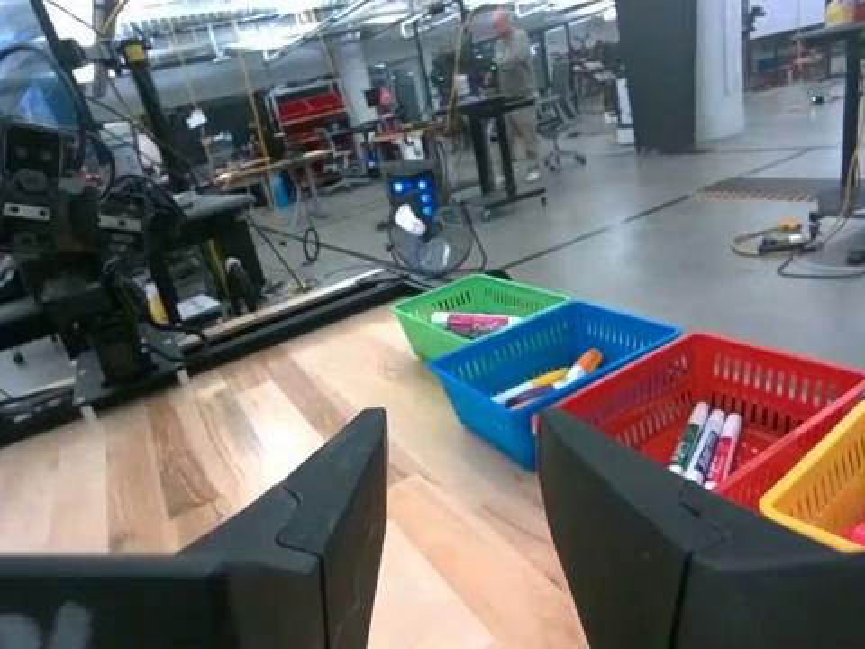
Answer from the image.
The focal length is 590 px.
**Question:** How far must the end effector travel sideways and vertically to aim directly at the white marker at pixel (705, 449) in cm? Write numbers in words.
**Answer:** seventeen centimetres to the right / fourteen centimetres down

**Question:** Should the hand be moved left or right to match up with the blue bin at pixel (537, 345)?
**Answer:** right

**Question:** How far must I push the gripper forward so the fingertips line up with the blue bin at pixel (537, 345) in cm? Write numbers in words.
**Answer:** thirty-six centimetres

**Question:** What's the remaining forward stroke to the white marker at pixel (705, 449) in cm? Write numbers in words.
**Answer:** twenty-one centimetres

